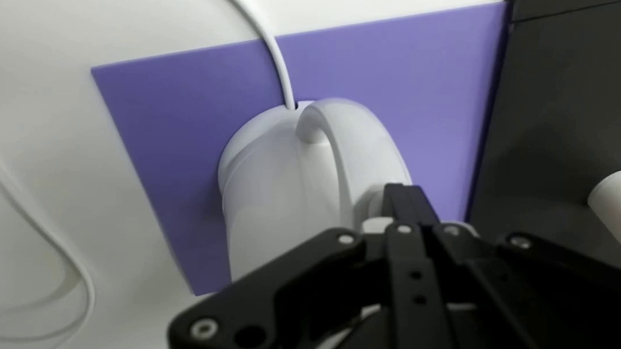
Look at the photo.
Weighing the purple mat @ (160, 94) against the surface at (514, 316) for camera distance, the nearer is the surface at (514, 316).
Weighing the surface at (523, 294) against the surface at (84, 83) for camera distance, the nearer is the surface at (523, 294).
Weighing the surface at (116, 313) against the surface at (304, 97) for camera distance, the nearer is the surface at (304, 97).
